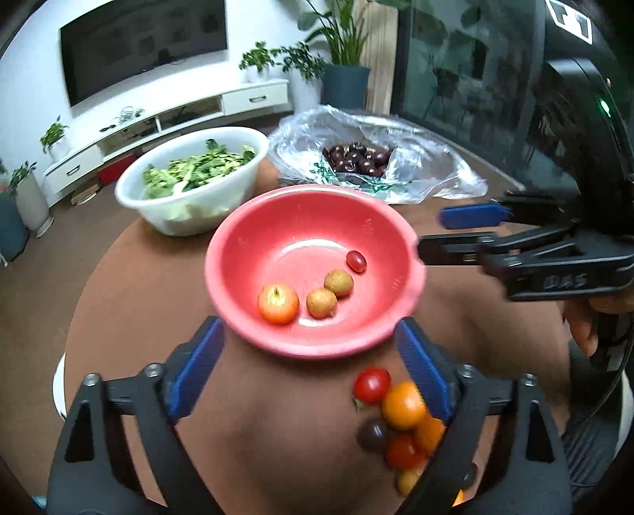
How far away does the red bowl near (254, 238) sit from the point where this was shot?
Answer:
~25.6 centimetres
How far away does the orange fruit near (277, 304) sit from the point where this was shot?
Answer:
~20.5 centimetres
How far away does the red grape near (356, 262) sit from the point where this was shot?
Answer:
~25.6 centimetres
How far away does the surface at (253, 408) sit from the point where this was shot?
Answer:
~16.7 centimetres
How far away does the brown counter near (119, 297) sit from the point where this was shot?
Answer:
~23.3 centimetres
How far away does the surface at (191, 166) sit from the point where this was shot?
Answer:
~31.5 centimetres
